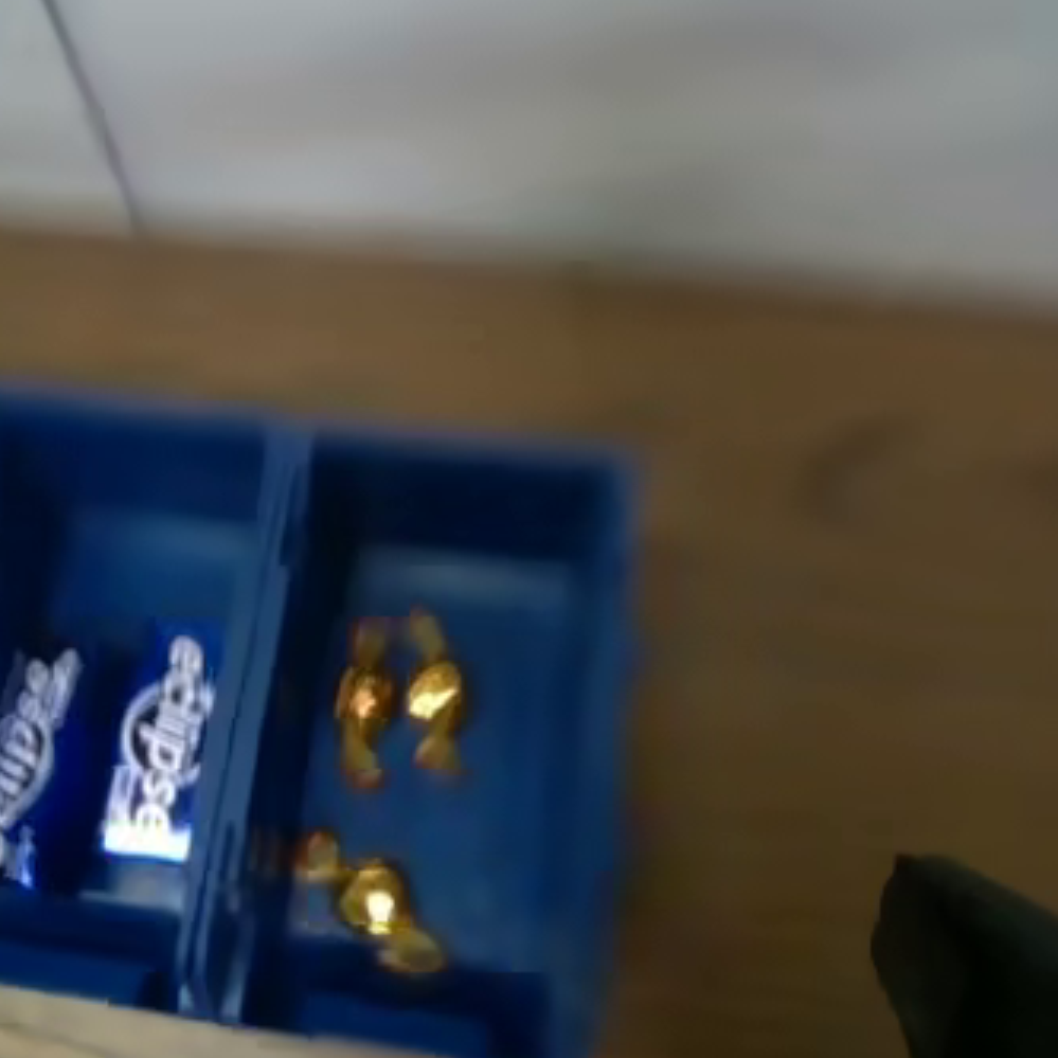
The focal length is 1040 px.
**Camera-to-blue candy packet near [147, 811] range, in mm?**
Approx. 313 millimeters.

